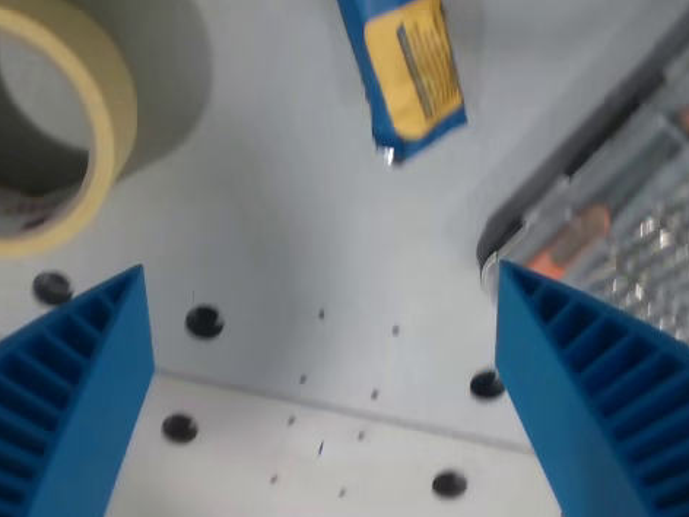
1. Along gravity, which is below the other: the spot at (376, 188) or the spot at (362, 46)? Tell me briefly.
The one that's lower is the spot at (376, 188).
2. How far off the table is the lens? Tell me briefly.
The camera is 0.368 m above the table.
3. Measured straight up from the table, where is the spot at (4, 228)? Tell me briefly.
The spot at (4, 228) is 0.042 m above the table.
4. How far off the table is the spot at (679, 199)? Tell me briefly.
Relative to the table, the height of the spot at (679, 199) is 0.018 m.
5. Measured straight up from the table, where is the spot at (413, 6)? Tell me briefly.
Measured up from the table, the spot at (413, 6) is at 0.029 m.
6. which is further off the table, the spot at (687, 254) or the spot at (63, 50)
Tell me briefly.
The one that's higher is the spot at (63, 50).
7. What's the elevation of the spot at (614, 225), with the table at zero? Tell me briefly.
The spot at (614, 225) is 0.018 m above the table.
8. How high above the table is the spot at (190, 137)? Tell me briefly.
Relative to the table, the height of the spot at (190, 137) is 0.000 m.
